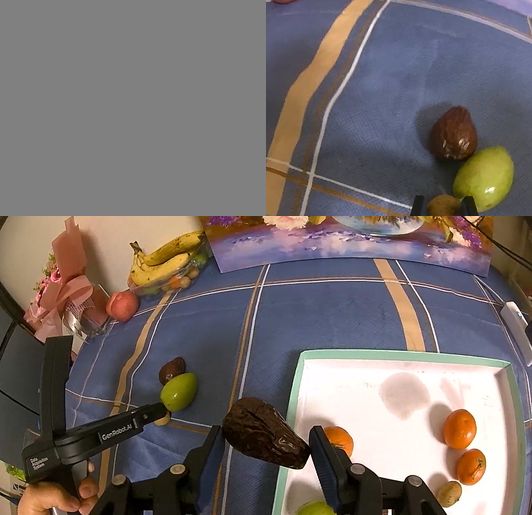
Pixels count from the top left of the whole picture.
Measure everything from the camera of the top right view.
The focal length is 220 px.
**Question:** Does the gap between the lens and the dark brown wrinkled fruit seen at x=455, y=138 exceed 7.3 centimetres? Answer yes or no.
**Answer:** yes

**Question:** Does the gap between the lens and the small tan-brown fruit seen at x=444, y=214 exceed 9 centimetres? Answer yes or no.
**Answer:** yes

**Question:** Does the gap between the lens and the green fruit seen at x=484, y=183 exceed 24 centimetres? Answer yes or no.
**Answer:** no

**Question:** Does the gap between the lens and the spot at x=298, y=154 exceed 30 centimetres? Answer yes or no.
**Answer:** no

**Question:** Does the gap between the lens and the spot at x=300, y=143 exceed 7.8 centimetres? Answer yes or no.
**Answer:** yes

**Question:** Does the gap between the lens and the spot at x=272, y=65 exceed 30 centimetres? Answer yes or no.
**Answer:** no

